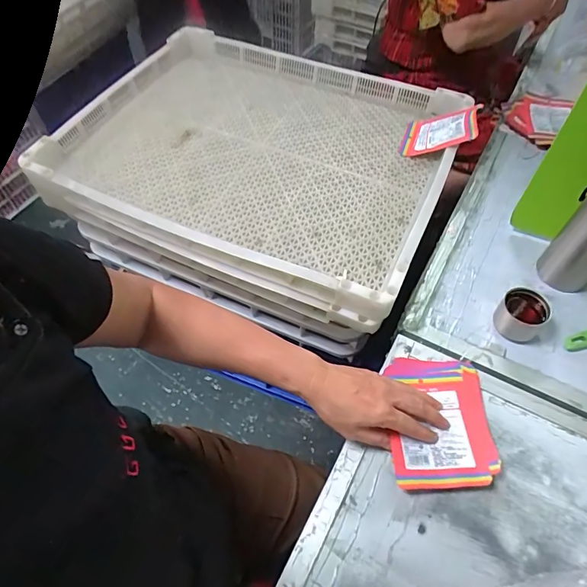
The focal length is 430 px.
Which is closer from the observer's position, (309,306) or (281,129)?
(309,306)

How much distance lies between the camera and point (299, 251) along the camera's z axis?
2.167 feet

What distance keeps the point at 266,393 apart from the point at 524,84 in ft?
3.10

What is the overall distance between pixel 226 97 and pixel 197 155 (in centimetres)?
20.6

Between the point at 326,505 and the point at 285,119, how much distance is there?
67.7 centimetres

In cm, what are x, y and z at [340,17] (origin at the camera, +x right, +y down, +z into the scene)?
(14.1, -82.8, 127.4)

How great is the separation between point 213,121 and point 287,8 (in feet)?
3.96

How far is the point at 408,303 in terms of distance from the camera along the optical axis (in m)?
0.64

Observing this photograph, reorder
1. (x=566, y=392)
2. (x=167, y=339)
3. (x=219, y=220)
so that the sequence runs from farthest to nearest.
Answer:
1. (x=219, y=220)
2. (x=566, y=392)
3. (x=167, y=339)

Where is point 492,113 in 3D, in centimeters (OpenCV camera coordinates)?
(44.4, -40.0, 94.8)

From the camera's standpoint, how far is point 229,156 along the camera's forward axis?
76.6 cm

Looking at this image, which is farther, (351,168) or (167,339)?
(351,168)

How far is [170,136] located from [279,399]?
0.73 metres

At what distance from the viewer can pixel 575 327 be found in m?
0.61

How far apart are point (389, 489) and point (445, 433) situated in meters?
0.10

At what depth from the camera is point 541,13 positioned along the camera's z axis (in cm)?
80.0

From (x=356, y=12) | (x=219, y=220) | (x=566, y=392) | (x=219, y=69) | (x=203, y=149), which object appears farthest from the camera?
(x=356, y=12)

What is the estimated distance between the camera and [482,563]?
1.487ft

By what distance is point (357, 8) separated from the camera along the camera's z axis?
1.19 m

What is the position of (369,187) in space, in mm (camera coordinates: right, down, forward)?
(130, -181, 727)

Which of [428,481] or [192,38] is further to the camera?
[192,38]

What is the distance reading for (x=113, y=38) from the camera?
1465 mm

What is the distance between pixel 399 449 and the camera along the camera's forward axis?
1.628ft
